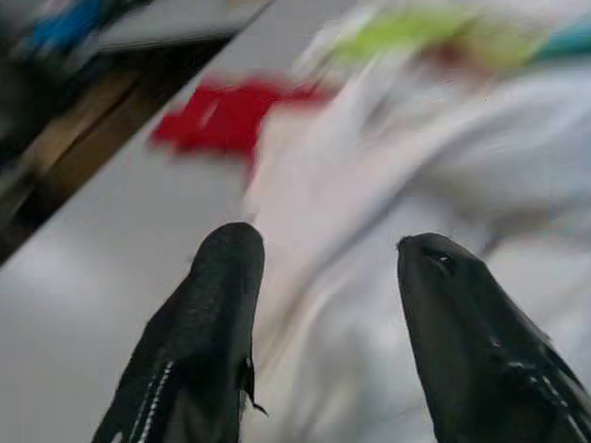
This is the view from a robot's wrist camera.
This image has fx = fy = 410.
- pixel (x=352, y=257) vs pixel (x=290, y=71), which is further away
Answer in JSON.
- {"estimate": "pixel (x=290, y=71)"}
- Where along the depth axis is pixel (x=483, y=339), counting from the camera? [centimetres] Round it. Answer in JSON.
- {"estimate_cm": 6}
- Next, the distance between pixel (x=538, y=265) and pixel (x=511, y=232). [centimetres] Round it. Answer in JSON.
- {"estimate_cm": 2}
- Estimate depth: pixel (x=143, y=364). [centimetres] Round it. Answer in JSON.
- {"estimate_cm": 6}
